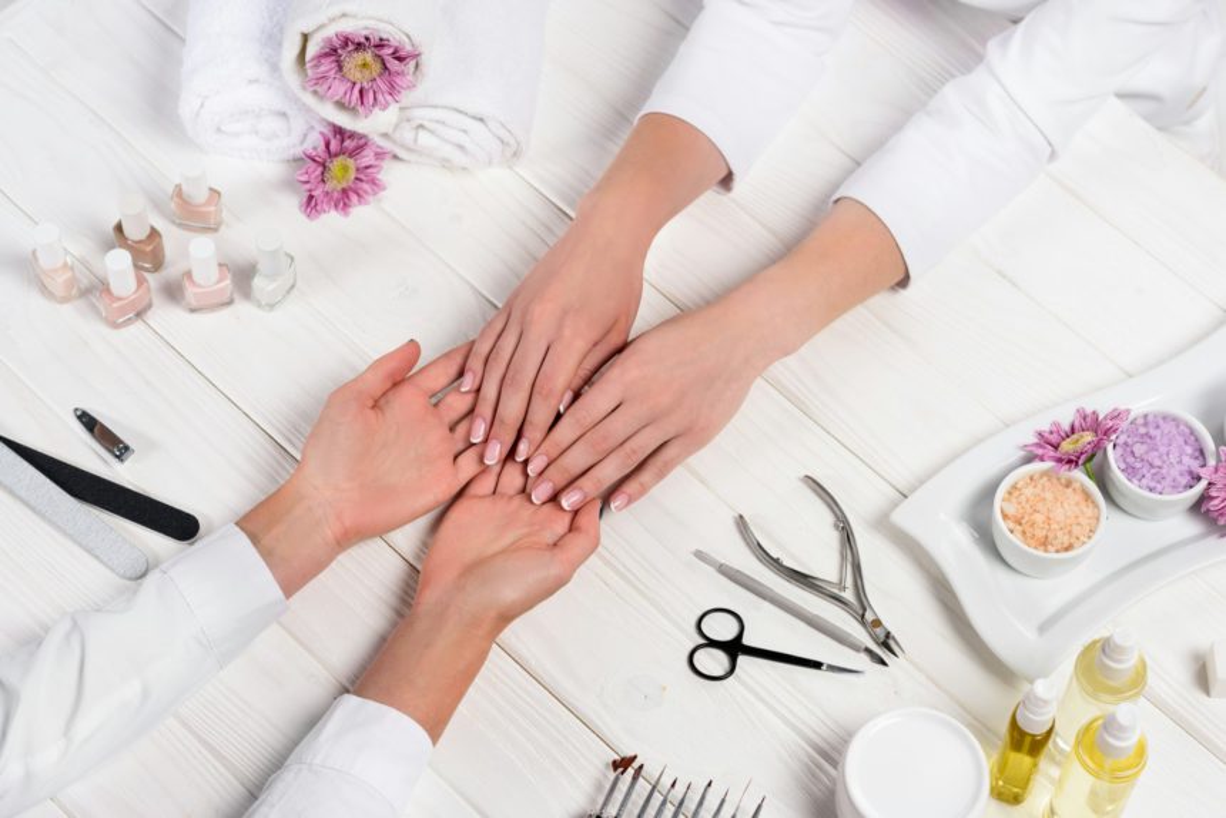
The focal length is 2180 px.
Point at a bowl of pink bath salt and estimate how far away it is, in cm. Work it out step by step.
Pixel: (1047, 519)
Edges: (997, 543), (1101, 492)
Span in the image = √((1101 - 997)² + (543 - 492)²) = 116 px
Real span ≈ 6.7 cm
Distance = focal length · real span / span in the image = 2180 · 6.7 / 116 = 125.9 cm
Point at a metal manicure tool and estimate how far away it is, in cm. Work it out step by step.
Pixel: (828, 586)
Edges: (742, 515), (901, 656)
Span in the image = √((901 - 742)² + (656 - 515)²) = 213 px
Real span ≈ 12.3 cm
Distance = focal length · real span / span in the image = 2180 · 12.3 / 213 = 125.9 cm
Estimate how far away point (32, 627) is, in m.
1.21
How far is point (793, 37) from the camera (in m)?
1.41
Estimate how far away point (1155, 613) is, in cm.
127.3
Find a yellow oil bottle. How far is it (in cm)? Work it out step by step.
Pixel: (1024, 743)
Edges: (1004, 801), (1048, 679)
Span in the image = √((1048 - 1004)² + (801 - 679)²) = 130 px
Real span ≈ 7.1 cm
Distance = focal length · real span / span in the image = 2180 · 7.1 / 130 = 119.1 cm
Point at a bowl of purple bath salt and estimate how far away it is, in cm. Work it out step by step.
Pixel: (1158, 463)
Edges: (1121, 508), (1195, 418)
Span in the image = √((1195 - 1121)² + (508 - 418)²) = 117 px
Real span ≈ 6.8 cm
Distance = focal length · real span / span in the image = 2180 · 6.8 / 117 = 126.7 cm
